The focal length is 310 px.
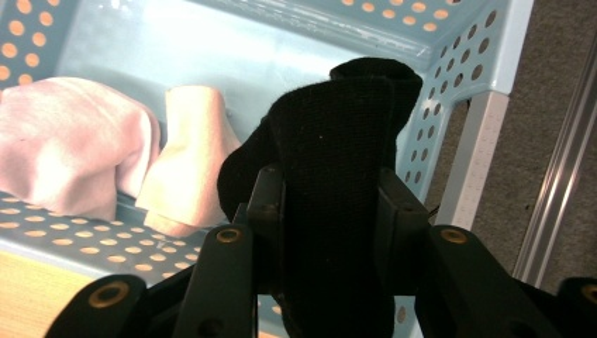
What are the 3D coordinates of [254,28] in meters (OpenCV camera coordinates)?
(-0.033, -0.106, 0.231)

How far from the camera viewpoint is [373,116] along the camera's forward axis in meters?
0.08

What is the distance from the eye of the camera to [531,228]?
0.89 metres

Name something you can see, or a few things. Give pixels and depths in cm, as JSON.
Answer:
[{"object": "basket", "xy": [465, 64], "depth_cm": 17.9}, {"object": "black sock", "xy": [338, 162], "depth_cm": 8.4}]

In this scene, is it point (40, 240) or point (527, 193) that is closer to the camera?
point (40, 240)

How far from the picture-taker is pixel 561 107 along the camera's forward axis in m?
0.89

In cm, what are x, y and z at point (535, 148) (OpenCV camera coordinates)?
(69.9, -5.8, 89.2)

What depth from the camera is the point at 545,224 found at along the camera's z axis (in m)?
0.89

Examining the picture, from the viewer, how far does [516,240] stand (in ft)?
2.92

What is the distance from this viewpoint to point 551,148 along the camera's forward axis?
0.89m

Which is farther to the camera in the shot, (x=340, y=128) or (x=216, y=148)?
(x=216, y=148)

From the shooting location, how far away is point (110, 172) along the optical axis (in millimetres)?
192

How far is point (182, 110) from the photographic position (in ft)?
0.59

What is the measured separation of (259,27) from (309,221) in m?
0.19

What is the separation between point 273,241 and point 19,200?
0.20m

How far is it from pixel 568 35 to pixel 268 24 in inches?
42.75

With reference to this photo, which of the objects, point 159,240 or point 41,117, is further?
point 159,240

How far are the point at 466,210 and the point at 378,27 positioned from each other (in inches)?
5.82
